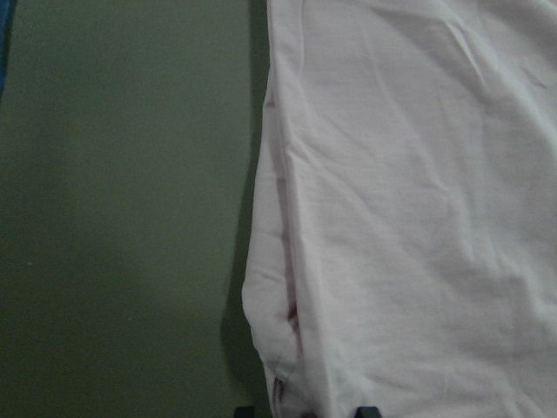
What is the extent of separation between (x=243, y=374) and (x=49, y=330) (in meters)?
0.079

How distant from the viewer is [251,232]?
0.567ft

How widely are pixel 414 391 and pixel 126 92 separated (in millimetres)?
178

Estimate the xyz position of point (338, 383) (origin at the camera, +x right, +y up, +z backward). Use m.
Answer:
(0.024, -0.068, -0.160)

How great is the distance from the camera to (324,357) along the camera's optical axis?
0.509 feet

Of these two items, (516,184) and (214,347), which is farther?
(516,184)

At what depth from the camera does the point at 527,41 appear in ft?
0.671

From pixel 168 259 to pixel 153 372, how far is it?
0.149 feet

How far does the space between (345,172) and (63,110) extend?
0.125m

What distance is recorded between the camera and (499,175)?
19.1 cm

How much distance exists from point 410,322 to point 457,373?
0.096ft

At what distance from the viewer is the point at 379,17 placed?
19.4 centimetres

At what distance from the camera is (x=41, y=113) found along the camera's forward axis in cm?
17.1

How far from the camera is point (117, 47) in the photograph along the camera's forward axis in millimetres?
180

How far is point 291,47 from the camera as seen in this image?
0.615 ft

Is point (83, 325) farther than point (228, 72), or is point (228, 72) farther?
point (228, 72)

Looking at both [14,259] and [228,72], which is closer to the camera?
[14,259]

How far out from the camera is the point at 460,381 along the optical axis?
0.174m

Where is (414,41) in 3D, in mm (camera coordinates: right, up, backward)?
(65, 82, -194)

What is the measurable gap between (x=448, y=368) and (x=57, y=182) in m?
0.183

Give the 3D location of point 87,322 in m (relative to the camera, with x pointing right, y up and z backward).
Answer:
(-0.077, -0.045, -0.162)
